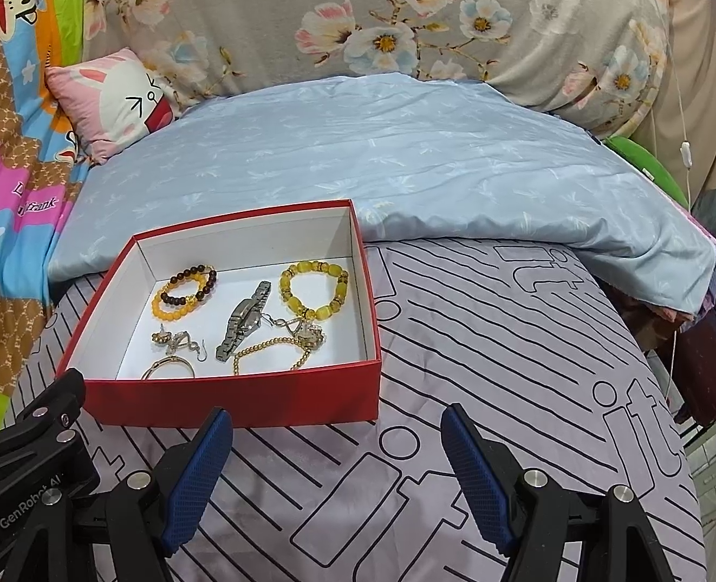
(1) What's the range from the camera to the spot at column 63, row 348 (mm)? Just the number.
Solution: 256
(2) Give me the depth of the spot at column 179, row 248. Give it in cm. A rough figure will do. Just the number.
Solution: 31
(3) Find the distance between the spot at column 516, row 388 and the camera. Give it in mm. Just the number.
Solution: 222
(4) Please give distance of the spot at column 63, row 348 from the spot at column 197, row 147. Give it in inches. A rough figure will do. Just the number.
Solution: 18
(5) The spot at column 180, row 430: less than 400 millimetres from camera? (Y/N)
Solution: Y
